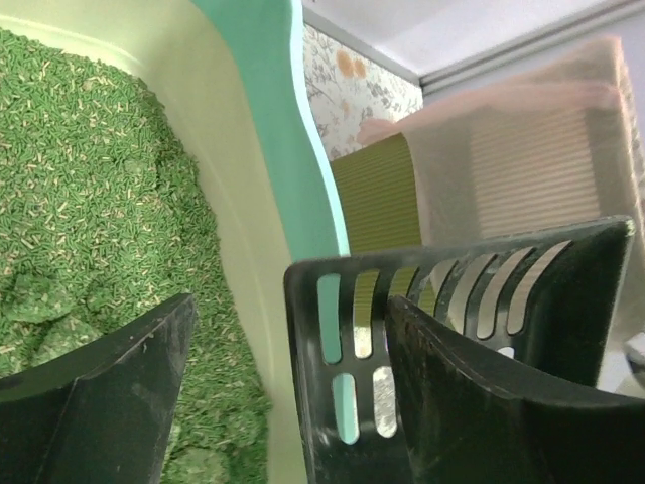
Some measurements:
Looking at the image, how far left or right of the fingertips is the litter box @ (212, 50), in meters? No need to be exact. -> 0.06 left
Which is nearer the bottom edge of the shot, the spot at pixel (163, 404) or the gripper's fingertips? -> the spot at pixel (163, 404)
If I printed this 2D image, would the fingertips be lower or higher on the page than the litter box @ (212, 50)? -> lower
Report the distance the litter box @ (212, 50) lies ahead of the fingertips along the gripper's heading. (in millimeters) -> 236
